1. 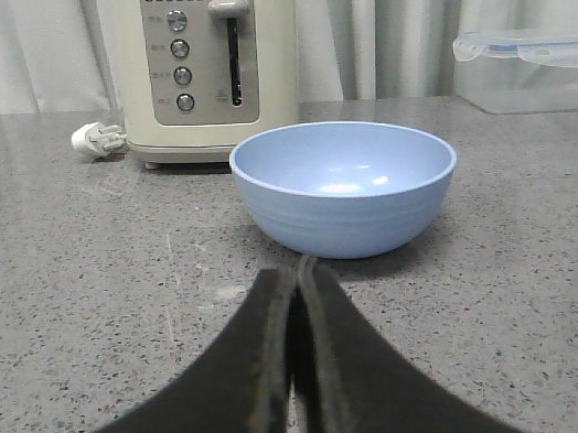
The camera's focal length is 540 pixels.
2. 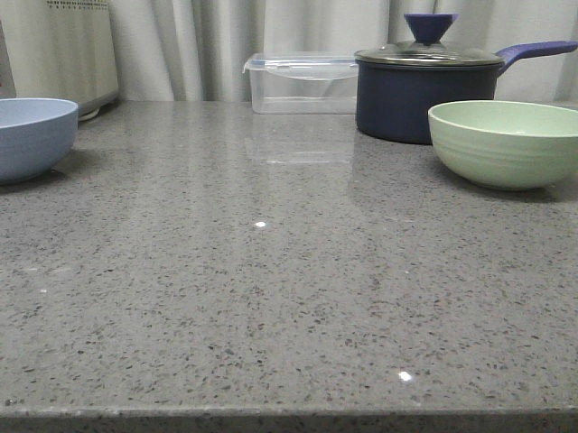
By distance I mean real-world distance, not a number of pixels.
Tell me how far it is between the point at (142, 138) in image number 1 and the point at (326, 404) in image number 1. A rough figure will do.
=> 396 millimeters
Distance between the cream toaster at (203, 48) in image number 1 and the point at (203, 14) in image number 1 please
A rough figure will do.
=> 25 millimeters
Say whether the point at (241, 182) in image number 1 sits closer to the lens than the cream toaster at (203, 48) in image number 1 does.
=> yes
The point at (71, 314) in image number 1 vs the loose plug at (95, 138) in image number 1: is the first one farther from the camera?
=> no
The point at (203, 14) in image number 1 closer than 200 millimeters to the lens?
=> no
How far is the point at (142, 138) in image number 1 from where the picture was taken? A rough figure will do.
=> 436 millimeters
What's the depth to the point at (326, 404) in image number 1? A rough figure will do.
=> 71 millimeters
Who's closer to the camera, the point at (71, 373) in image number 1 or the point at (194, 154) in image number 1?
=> the point at (71, 373) in image number 1
